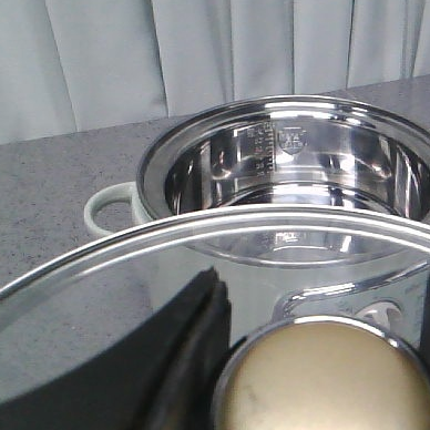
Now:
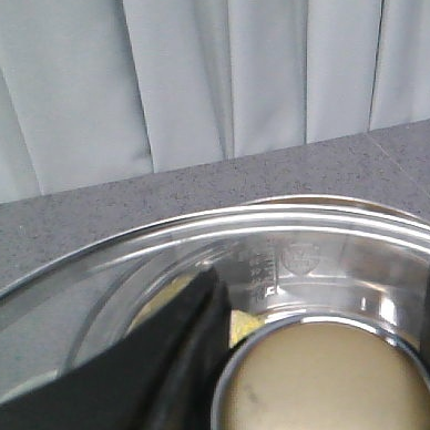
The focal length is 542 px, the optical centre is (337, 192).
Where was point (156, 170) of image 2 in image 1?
[170, 114]
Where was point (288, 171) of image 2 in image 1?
hidden
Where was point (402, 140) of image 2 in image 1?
[375, 94]
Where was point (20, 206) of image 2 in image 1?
[60, 138]
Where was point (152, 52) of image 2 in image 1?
[169, 10]
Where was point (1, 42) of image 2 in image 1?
out of view
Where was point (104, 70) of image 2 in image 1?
[131, 24]
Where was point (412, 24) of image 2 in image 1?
out of view
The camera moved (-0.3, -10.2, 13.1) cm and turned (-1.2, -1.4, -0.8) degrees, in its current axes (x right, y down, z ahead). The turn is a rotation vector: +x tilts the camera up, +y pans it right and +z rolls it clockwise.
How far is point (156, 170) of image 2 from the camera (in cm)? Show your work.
Same point in image 1: (170, 114)
Lens distortion: small
Without the rotation = (170, 114) rotated by (1.2, 1.4, 0.8) degrees = (185, 101)
Disparity in y = 101 − 170 = -69 px
Pixels from centre = 101 − 192 = -91 px
Depth = (focal length × move down − pixels from centre × move ahead) ÷ disparity = (542 × (-10.2) − (-91) × 13.1) ÷ (-69) = (-5528.4 − (-1192.1)) ÷ (-69) = -4336.3 ÷ (-69) = 62.8 cm
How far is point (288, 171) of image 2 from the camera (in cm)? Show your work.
Same point in image 1: hidden, so can't triangulate
Estimated depth ≈ 64.5 cm
